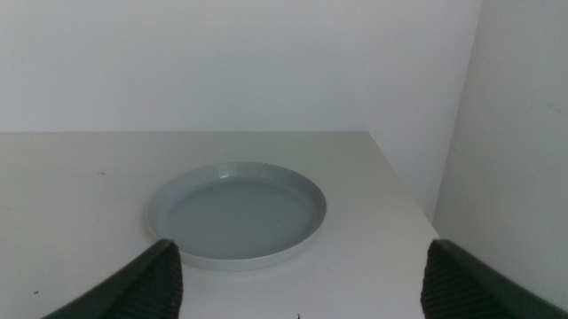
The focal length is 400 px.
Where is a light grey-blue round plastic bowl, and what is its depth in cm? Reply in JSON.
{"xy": [237, 211], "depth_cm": 44.0}
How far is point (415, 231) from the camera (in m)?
0.41
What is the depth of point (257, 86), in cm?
61.3
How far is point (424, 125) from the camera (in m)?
0.66
